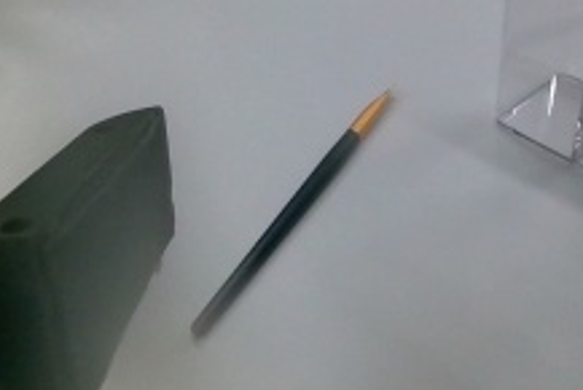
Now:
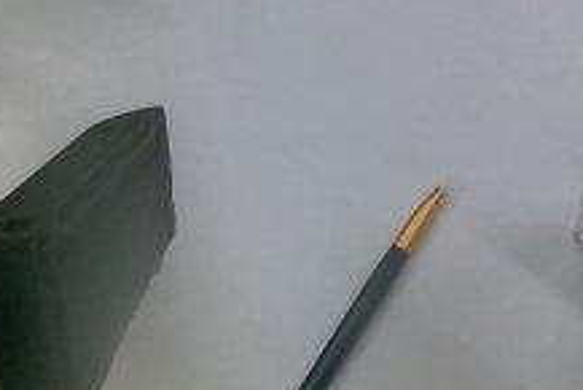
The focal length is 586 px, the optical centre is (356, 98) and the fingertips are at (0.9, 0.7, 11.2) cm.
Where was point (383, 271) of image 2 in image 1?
[339, 150]
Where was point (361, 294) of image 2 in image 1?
[320, 163]
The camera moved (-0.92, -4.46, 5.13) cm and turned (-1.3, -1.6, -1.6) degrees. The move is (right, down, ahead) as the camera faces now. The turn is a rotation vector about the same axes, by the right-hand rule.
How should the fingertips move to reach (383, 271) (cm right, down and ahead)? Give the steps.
Match in image 1: (339, 150)
Lens distortion: small
Without the rotation = (339, 150) rotated by (1.3, 1.6, 1.6) degrees = (354, 136)
Parallax in y = 136 - 271 = -135 px
Pixels from centre = 136 - 98 = 38 px
Depth = (focal length · move down - pixels from centre · move ahead) / parallax = (586 · (-4.46) - 38 · 5.13) / (-135) = (-2613.56 - 194.94) / (-135) = -2808.5 / (-135) = 20.8 cm
Right of the camera = (x - centre x) · depth / focal length = (383 - 356) · 20.8 / 586 = 1.0 cm
Down from the camera = (y - centre y) · depth / focal length = (271 - 98) · 20.8 / 586 = 6.1 cm
From the fingertips = (right, down, depth) - fingertips = (1.0, 6.1, 20.8) - (0.9, 0.7, 11.2) = (0.1, 5.4, 9.6) cm
Between the fingers? no
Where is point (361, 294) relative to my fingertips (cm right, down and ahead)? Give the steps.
Match in image 1: (320, 163)
Lens distortion: small
Without the rotation = (320, 163) rotated by (1.3, 1.6, 1.6) degrees = (335, 149)
Parallax in y = 149 - 294 = -145 px
Pixels from centre = 149 - 98 = 51 px
Depth = (focal length · move down - pixels from centre · move ahead) / parallax = (586 · (-4.46) - 51 · 5.13) / (-145) = (-2613.56 - 261.63) / (-145) = -2875.19 / (-145) = 19.8 cm
Right of the camera = (x - centre x) · depth / focal length = (361 - 356) · 19.8 / 586 = 0.2 cm
Down from the camera = (y - centre y) · depth / focal length = (294 - 98) · 19.8 / 586 = 6.6 cm
From the fingertips = (right, down, depth) - fingertips = (0.2, 6.6, 19.8) - (0.9, 0.7, 11.2) = (-0.7, 5.9, 8.6) cm
Between the fingers? no
